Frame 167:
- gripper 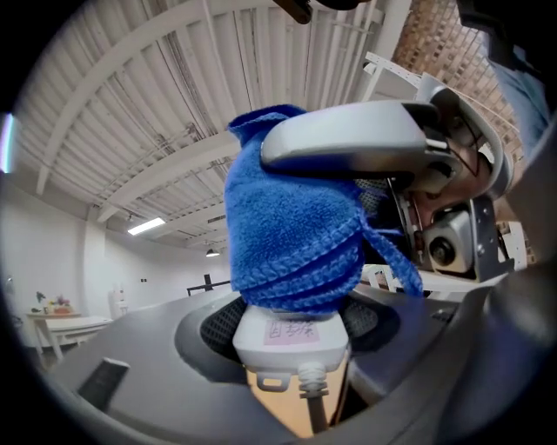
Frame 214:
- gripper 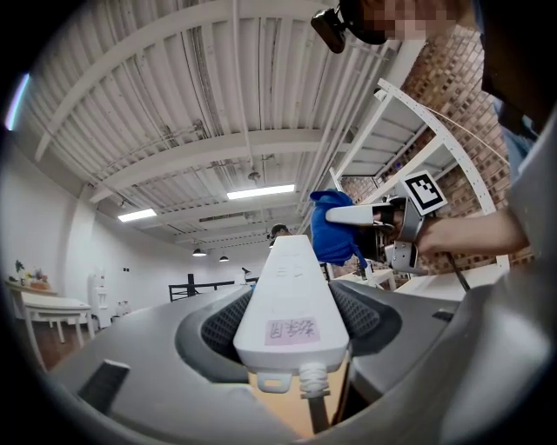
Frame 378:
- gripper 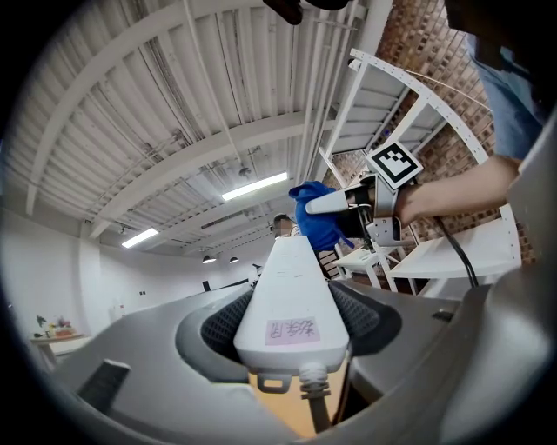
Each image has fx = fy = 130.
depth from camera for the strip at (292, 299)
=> It's roughly 8 centimeters from the lens.
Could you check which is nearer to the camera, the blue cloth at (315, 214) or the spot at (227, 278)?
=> The blue cloth at (315, 214), I think.
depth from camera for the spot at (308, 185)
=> Close to 23 centimeters.
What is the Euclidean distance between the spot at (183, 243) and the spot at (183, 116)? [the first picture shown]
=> Around 429 centimeters, point to point.
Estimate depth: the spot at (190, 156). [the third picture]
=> It's about 141 centimeters away.
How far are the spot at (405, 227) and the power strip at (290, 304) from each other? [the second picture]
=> Approximately 16 centimeters.
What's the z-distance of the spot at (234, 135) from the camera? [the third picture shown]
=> Close to 148 centimeters.
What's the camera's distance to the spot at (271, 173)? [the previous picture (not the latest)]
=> 256 centimeters.
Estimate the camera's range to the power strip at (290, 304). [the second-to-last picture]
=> It's about 8 centimeters away.
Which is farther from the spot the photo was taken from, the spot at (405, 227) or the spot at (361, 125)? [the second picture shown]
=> The spot at (361, 125), I'd say.
